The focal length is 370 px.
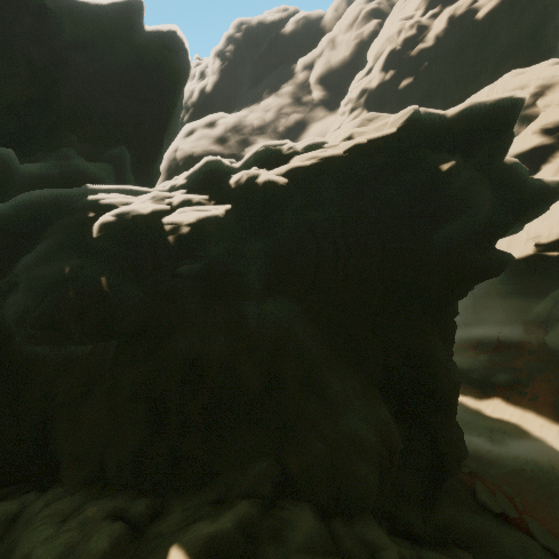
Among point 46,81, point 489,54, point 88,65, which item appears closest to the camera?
point 46,81

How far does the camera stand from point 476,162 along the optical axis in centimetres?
1615

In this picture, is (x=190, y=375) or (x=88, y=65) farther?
(x=88, y=65)

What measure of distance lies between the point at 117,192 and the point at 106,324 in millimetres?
6958

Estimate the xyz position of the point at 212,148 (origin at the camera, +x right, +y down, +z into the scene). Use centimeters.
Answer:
(-1464, -2744, 7822)

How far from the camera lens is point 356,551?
8596 mm

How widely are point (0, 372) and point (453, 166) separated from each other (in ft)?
56.5

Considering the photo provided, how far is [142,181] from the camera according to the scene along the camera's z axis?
1647 inches

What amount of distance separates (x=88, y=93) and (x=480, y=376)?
142ft

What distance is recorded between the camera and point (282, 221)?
1469cm

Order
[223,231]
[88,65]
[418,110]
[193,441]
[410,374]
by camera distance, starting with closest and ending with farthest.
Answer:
[193,441], [223,231], [410,374], [418,110], [88,65]

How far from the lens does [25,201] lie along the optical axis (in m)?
13.0

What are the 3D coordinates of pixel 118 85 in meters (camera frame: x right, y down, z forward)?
(-16.63, -19.72, 37.41)

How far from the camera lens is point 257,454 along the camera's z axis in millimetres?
10167

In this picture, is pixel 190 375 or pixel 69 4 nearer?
pixel 190 375

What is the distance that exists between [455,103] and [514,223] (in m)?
45.6

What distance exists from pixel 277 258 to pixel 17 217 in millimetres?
10097

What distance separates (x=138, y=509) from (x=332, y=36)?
89458 mm

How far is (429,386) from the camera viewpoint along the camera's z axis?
567 inches

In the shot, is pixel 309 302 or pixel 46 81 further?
pixel 46 81

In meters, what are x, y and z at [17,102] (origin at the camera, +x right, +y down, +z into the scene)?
(-22.52, -15.11, 30.46)

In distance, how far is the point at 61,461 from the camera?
1037 centimetres

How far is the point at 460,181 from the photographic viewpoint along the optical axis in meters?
14.8
